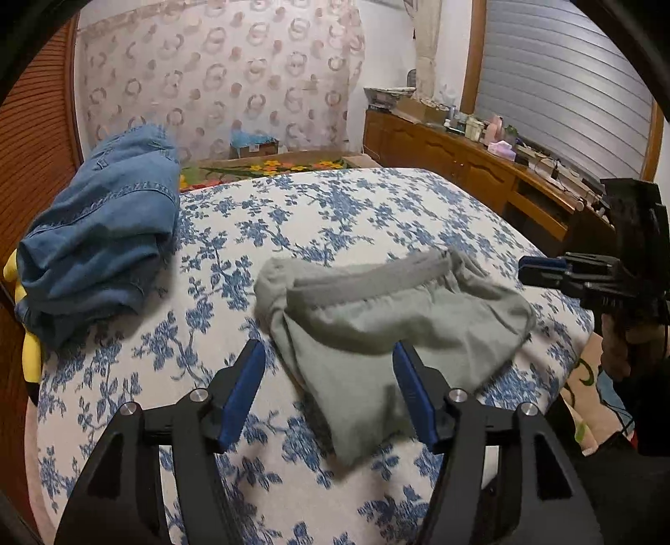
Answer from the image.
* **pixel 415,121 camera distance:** 1489 millimeters
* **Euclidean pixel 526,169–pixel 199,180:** 1728 millimeters
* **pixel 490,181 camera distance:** 1102 millimeters
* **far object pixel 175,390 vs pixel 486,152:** Pixel 486,152
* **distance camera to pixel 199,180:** 1001 millimeters
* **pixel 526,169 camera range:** 1060 millimeters
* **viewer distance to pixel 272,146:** 1583 millimeters
